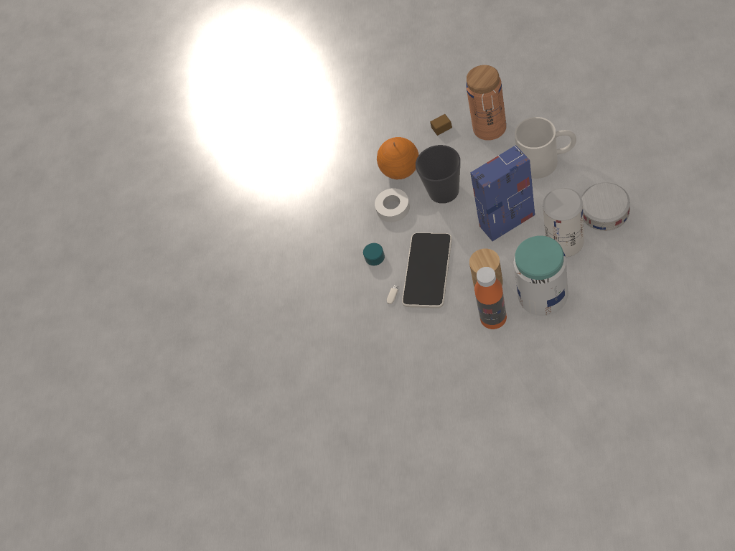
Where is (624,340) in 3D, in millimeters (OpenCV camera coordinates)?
(424, 107, 1795)

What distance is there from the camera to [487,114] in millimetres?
1994

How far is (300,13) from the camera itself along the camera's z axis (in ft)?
7.674

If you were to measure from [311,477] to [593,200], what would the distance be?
2.241 feet

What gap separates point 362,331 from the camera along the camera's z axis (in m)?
1.896

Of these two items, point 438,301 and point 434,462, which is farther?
point 438,301

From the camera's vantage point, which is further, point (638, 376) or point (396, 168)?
point (396, 168)

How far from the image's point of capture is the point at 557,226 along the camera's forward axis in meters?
1.819

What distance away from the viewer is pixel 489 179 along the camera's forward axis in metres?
1.814

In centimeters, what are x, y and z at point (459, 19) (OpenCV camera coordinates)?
(18.8, -52.7, 224.3)

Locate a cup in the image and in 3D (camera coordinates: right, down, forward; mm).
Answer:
(438, 168), at (131, -197, 2013)

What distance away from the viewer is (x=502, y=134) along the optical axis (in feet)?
6.748

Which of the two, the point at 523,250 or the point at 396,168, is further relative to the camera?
the point at 396,168

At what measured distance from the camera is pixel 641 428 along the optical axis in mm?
1710

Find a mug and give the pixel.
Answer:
(541,136)

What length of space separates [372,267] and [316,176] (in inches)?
9.65

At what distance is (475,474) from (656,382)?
32.7cm

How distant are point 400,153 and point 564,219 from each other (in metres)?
0.356

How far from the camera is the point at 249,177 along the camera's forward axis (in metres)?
2.125
